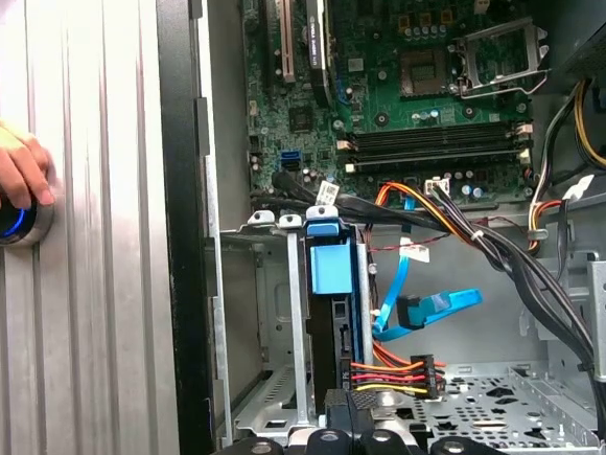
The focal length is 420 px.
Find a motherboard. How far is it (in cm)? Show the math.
Pixel: (376, 88)
Edges: (248, 100), (529, 100)
Span in the image = 529 − 248 = 281 px
Actual span ≈ 24.7 cm
Distance = focal length × actual span ÷ span in the image = 420 × 24.7 ÷ 281 = 36.9 cm
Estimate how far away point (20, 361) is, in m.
0.421
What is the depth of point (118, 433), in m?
0.411
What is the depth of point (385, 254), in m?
0.378
